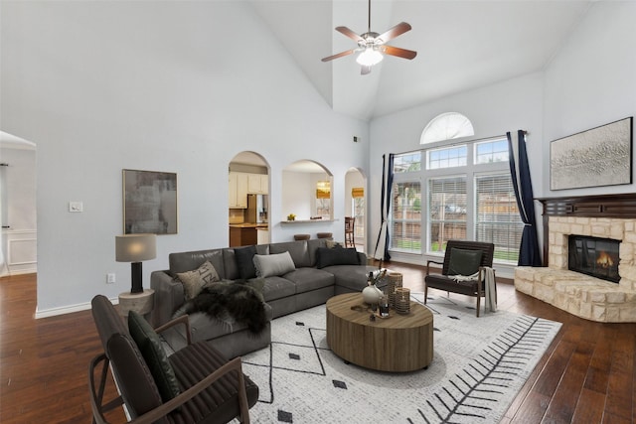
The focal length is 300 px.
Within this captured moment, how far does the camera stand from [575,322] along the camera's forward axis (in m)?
3.51

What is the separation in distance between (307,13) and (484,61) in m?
3.33

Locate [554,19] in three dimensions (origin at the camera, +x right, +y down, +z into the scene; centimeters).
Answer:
(366, -299, 458)

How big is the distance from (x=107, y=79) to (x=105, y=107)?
1.27ft

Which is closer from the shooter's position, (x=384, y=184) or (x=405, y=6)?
(x=405, y=6)

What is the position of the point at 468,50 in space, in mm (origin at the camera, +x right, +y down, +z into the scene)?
(2720, -2927, 5340)

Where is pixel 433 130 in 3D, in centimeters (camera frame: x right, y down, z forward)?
(266, -187, 680)

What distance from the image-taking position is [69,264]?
153 inches

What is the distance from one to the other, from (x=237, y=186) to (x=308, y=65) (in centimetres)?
405

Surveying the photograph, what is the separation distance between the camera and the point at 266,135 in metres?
5.83

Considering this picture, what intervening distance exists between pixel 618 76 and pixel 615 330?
3303 mm

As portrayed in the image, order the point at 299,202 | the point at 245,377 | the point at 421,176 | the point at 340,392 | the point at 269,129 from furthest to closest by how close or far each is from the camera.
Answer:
the point at 299,202, the point at 421,176, the point at 269,129, the point at 340,392, the point at 245,377

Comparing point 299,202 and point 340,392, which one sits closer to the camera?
point 340,392

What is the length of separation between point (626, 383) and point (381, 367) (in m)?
1.88

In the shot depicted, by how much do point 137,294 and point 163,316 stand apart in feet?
1.17

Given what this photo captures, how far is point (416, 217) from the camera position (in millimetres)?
7246

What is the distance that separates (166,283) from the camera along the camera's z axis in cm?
299

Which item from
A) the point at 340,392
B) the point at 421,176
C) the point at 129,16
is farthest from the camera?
the point at 421,176

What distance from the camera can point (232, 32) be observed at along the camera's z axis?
531 centimetres

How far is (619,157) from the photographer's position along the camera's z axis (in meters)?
4.02

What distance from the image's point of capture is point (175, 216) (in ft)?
15.4

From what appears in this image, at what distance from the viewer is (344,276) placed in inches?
161

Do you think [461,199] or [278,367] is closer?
[278,367]
